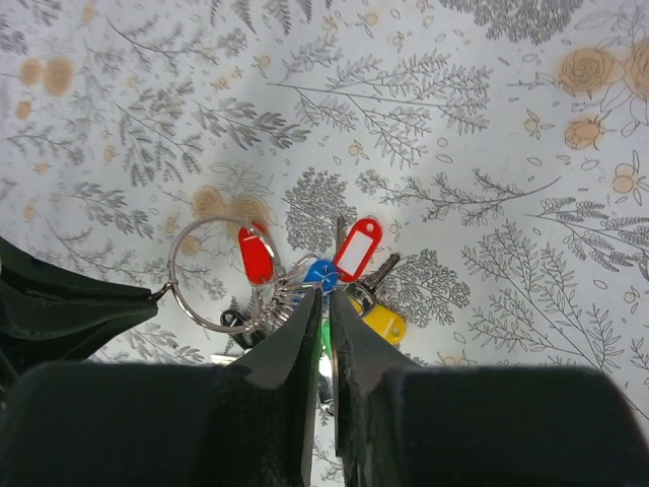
Input: Quick one: is the gripper right or left of the yellow key in the frame?
Output: left
Input: Can you tell me whether moving the gripper 11 cm forward would bring its fingertips beyond the yellow key?
Output: Yes
Input: Should the robot move its gripper left or right to line up with the red tag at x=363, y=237?
Output: right
Input: which way does the yellow key move in the image to get to the red tag, up or down?
Output: up
